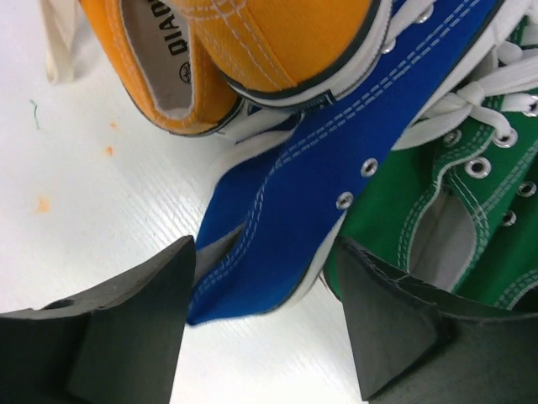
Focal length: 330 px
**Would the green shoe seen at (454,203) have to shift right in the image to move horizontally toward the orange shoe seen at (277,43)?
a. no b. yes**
a.

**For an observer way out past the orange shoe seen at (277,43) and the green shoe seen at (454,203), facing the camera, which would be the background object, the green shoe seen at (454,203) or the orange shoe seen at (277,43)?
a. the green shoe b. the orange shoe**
b.

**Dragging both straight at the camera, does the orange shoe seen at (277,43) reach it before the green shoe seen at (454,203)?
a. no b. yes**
b.

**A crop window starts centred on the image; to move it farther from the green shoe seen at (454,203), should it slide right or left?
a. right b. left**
b.

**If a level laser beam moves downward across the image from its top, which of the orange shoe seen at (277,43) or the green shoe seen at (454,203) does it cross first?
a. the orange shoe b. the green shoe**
a.

